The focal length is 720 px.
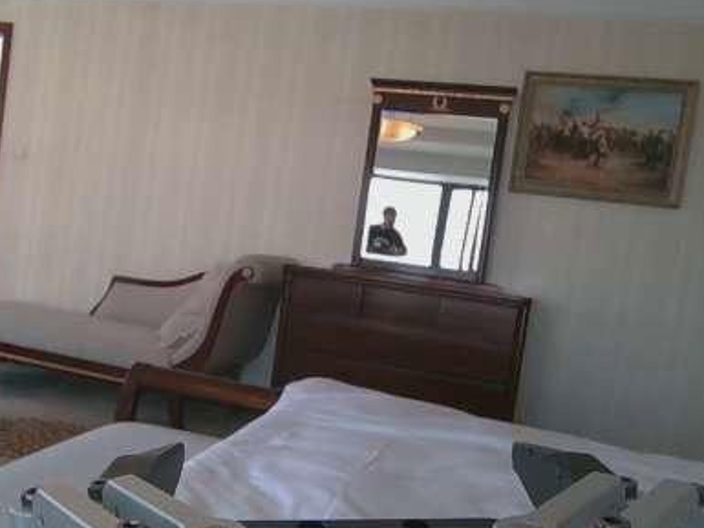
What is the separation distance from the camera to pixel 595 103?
3.60 m

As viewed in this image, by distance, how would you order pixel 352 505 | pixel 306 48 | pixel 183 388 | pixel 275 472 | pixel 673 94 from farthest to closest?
pixel 306 48 → pixel 673 94 → pixel 183 388 → pixel 275 472 → pixel 352 505

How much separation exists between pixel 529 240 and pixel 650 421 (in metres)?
1.05

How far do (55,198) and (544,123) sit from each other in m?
2.81

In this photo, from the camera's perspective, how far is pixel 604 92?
358.4 cm

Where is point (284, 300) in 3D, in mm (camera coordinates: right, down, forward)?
(-330, 177, 3454)

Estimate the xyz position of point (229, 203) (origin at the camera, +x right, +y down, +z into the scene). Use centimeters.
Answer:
(-69.0, -33.6, 401.4)

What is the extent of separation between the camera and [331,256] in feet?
12.74

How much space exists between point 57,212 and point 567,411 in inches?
121.67

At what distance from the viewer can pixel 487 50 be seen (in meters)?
3.72

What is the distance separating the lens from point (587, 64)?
11.857 ft

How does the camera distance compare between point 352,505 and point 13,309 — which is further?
point 13,309

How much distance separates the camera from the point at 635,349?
3557 mm

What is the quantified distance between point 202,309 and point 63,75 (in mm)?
1866

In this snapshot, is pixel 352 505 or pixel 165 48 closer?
pixel 352 505

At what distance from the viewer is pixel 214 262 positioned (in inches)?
158.69

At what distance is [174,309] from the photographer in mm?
3940

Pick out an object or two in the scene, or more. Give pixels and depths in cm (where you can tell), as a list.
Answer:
- mirror (430, 183)
- chaise (72, 329): 353.9 cm
